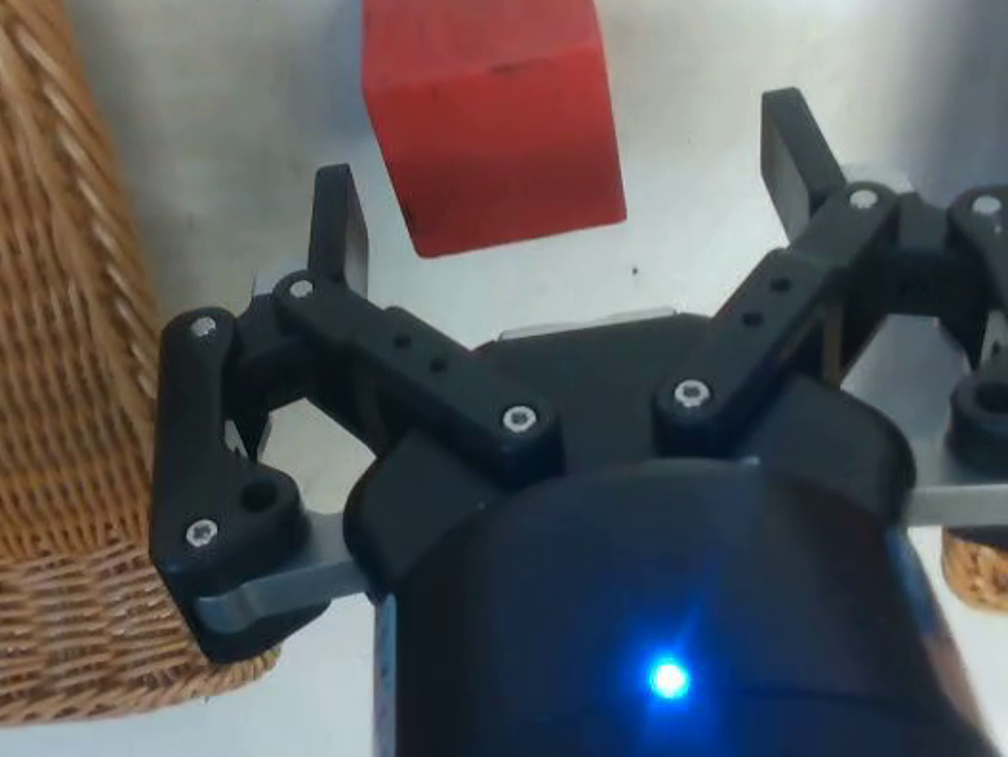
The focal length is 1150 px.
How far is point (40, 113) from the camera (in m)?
0.222
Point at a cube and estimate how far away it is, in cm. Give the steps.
Pixel: (492, 88)
Edges: (367, 114), (606, 66)
Size in the image = sqrt((606 - 367)^2 + (114 - 66)^2) = 244 px
True size ≈ 4.9 cm
Distance = focal length * true size / size in the image = 1150 * 4.9 / 244 = 23.1 cm
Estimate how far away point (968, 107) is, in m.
0.301
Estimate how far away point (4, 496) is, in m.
0.383
